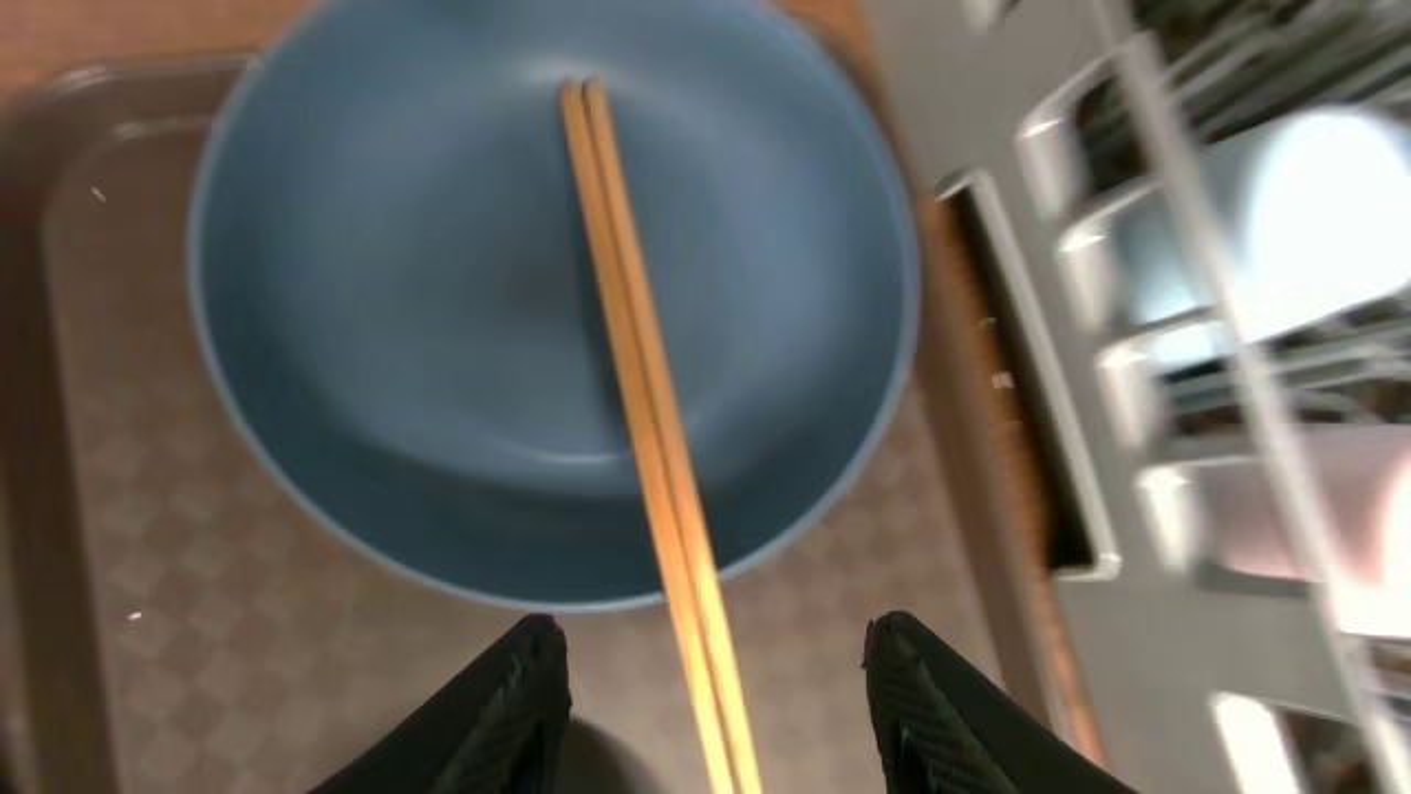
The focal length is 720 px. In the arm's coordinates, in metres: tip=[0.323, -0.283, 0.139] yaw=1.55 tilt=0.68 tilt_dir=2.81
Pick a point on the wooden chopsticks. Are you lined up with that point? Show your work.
Wooden chopsticks: at (640, 378)
Where the gripper would land if lowered vertically: (617, 594)
Gap right in the image ~ 0.006 m
Gap up in the image ~ 0.060 m
Image right, in the arm's axes = (cos(yaw), sin(yaw)) = (cos(1.55), sin(1.55)) = (0.021, 1.000)
Image up, in the arm's axes = (-sin(yaw), cos(yaw)) = (-1.000, 0.021)
Move = gap right * image right + gap up * image up = 0.006 * (0.021, 1.000) + 0.060 * (-1.000, 0.021) = (-0.060, 0.007) m
New position = tip + move = (0.323, -0.283) + (-0.060, 0.007) = (0.263, -0.276) m
Length of the move = sqrt((-0.060)**2 + 0.007**2) = 0.060 m
Lined up (within 0.02 m)? 0.060 >= 0.02, so no
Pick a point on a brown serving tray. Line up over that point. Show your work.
Brown serving tray: at (111, 640)
Where the gripper would land if lowered vertically: (617, 594)
Gap right in the image ~ -0.139 m
Gap up in the image ~ -0.016 m
Image right, in the arm's axes = (cos(yaw), sin(yaw)) = (cos(1.55), sin(1.55)) = (0.021, 1.000)
Image up, in the arm's axes = (-sin(yaw), cos(yaw)) = (-1.000, 0.021)
Move = gap right * image right + gap up * image up = -0.139 * (0.021, 1.000) + (-0.016) * (-1.000, 0.021) = (0.013, -0.139) m
New position = tip + move = (0.323, -0.283) + (0.013, -0.139) = (0.336, -0.422) m
Length of the move = sqrt(0.013**2 + (-0.139)**2) = 0.140 m
Lined up already (within 0.02 m)? 0.140 >= 0.02, so no
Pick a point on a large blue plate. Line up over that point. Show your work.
Large blue plate: at (397, 331)
Where the gripper would land if lowered vertically: (617, 594)
Gap right in the image ~ -0.068 m
Gap up in the image ~ 0.079 m
Image right, in the arm's axes = (cos(yaw), sin(yaw)) = (cos(1.55), sin(1.55)) = (0.021, 1.000)
Image up, in the arm's axes = (-sin(yaw), cos(yaw)) = (-1.000, 0.021)
Move = gap right * image right + gap up * image up = -0.068 * (0.021, 1.000) + 0.079 * (-1.000, 0.021) = (-0.080, -0.066) m
New position = tip + move = (0.323, -0.283) + (-0.080, -0.066) = (0.243, -0.349) m
Length of the move = sqrt((-0.080)**2 + (-0.066)**2) = 0.104 m
Lined up already (within 0.02 m)? 0.104 >= 0.02, so no
